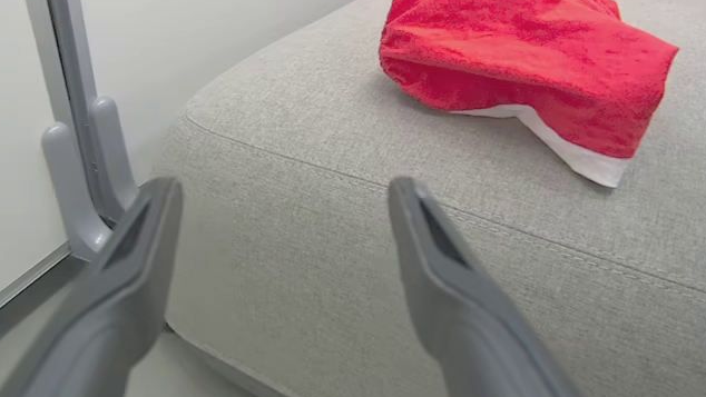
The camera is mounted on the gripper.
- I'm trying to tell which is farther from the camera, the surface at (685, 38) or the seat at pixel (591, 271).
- The surface at (685, 38).
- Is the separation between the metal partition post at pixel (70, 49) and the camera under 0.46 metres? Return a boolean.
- False
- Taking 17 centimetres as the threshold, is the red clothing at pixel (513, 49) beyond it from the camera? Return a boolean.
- True
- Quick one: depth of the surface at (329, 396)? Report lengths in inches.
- 17.6 inches.
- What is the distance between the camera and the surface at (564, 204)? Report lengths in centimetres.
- 33.5 centimetres.
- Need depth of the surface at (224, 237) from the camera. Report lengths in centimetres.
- 42.1 centimetres.
